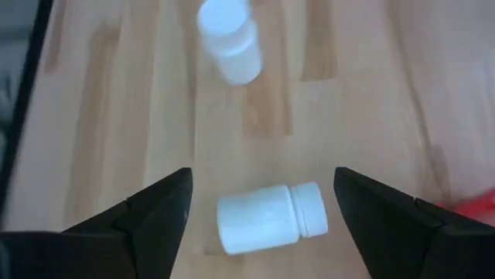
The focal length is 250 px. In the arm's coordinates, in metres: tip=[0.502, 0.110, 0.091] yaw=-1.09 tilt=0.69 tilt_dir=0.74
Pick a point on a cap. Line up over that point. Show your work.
Cap: pixel (306, 194)
Going straight down, the gripper lands at: (281, 193)
Gap right in the picture ≈ 0.016 m
Gap up in the picture ≈ -0.002 m
Picture right, in the arm's axes = (cos(yaw), sin(yaw)) = (cos(-1.09), sin(-1.09)) = (0.462, -0.887)
Picture up, in the arm's axes = (-sin(yaw), cos(yaw)) = (0.887, 0.462)
Move = gap right × picture right + gap up × picture up = 0.016 × (0.462, -0.887) + (-0.002) × (0.887, 0.462) = (0.006, -0.015) m
Goal = tip + move = (0.502, 0.110) + (0.006, -0.015) = (0.508, 0.095) m
Distance to move = √(0.006² + (-0.015)²) = 0.016 m
Already lined up (within 0.02 m)? 0.016 < 0.02, so yes
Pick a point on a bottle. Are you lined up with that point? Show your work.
Bottle: pixel (275, 214)
Going straight down, the gripper lands at: (281, 193)
Gap right in the picture ≈ -0.005 m
Gap up in the picture ≈ -0.013 m
Picture right, in the arm's axes = (cos(yaw), sin(yaw)) = (cos(-1.09), sin(-1.09)) = (0.462, -0.887)
Picture up, in the arm's axes = (-sin(yaw), cos(yaw)) = (0.887, 0.462)
Move = gap right × picture right + gap up × picture up = -0.005 × (0.462, -0.887) + (-0.013) × (0.887, 0.462) = (-0.014, -0.002) m
Goal = tip + move = (0.502, 0.110) + (-0.014, -0.002) = (0.488, 0.108) m
Distance to move = √((-0.014)² + (-0.002)²) = 0.014 m
Lined up (within 0.02 m)? 0.014 < 0.02, so yes
